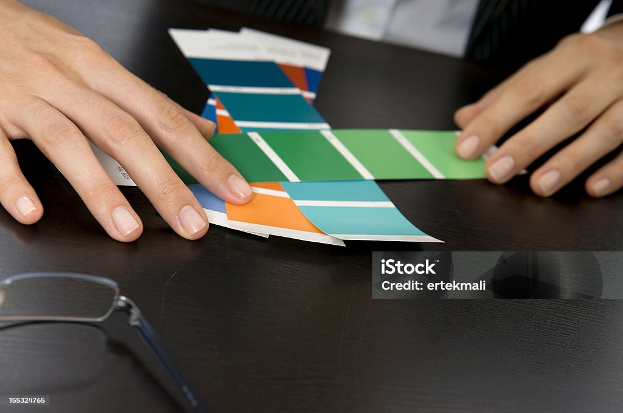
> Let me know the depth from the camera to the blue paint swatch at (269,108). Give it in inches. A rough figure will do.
19 inches
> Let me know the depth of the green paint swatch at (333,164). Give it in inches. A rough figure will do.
18 inches
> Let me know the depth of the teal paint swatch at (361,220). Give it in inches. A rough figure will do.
16 inches
